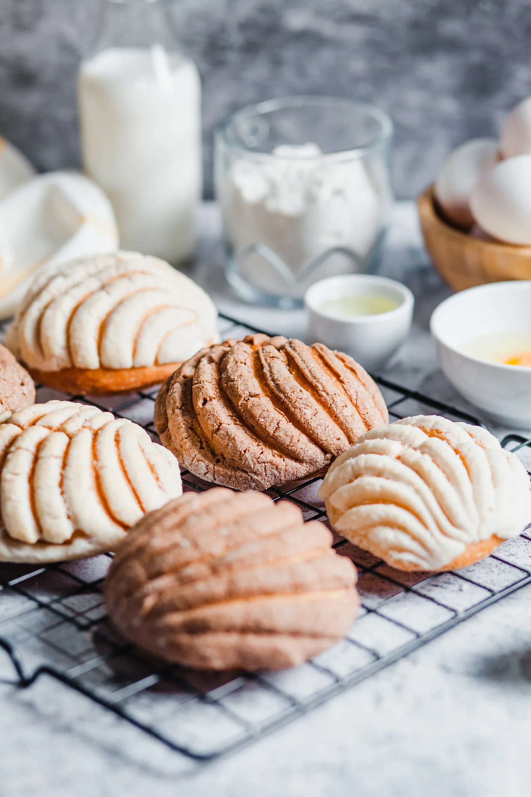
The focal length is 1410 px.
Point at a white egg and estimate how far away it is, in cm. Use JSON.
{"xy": [464, 178], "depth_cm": 79.8}
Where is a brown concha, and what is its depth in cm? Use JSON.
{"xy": [231, 584], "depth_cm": 54.6}
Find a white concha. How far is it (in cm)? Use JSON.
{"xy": [111, 315], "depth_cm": 69.1}
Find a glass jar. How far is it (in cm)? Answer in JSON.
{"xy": [302, 194], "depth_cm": 79.1}
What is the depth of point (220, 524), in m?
0.56
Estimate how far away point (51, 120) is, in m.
0.93
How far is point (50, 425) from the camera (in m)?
0.62
